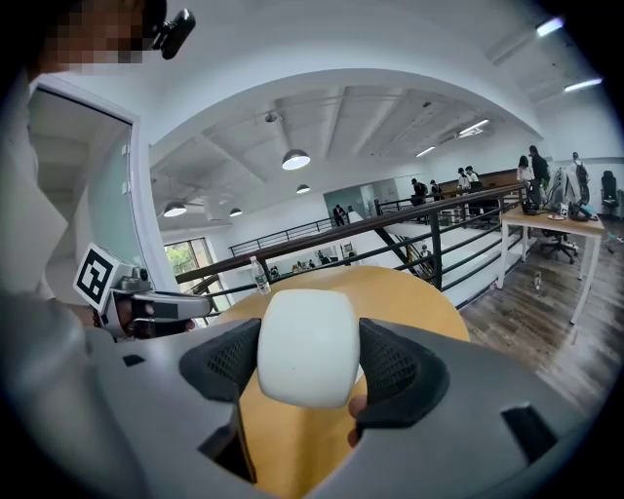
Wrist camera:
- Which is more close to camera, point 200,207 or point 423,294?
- point 423,294
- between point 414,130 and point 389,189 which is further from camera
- point 389,189
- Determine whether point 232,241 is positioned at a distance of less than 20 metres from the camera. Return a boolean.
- true
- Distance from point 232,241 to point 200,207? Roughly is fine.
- 3.2 metres
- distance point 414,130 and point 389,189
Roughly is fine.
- 2.8 metres
